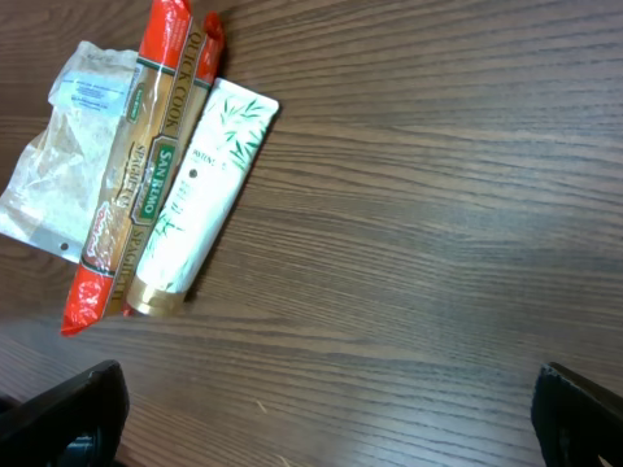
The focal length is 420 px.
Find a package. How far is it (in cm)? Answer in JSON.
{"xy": [43, 209], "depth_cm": 43.0}
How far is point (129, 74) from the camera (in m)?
0.398
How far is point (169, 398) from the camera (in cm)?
42.1
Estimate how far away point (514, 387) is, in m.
0.283
